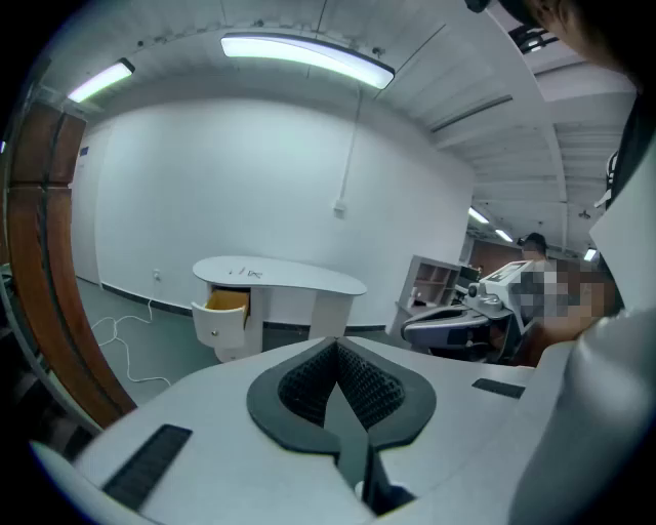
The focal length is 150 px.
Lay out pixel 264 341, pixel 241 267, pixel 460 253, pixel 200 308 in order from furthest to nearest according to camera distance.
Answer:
pixel 460 253
pixel 264 341
pixel 241 267
pixel 200 308

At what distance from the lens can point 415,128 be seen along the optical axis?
1288mm

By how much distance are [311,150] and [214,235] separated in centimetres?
114.4

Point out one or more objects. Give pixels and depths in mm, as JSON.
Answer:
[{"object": "table", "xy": [296, 276], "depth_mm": 1059}]

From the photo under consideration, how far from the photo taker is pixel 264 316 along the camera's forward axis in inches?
58.71

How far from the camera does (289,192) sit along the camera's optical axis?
1248mm

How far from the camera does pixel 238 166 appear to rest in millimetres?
1100

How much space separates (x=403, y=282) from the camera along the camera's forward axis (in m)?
1.710

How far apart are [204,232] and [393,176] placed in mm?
1877

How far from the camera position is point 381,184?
1381mm

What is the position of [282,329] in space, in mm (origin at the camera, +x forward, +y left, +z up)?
(1551, 527, -738)

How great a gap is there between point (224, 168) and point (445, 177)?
235.8 cm

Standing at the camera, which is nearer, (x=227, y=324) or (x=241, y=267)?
(x=227, y=324)

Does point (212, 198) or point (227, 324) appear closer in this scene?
point (227, 324)

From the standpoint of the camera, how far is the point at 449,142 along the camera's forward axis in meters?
1.165

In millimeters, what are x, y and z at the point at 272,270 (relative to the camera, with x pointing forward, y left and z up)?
(1072, 425, -64)

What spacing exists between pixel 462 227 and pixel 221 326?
105.04 inches

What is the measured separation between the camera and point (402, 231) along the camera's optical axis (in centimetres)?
154.5
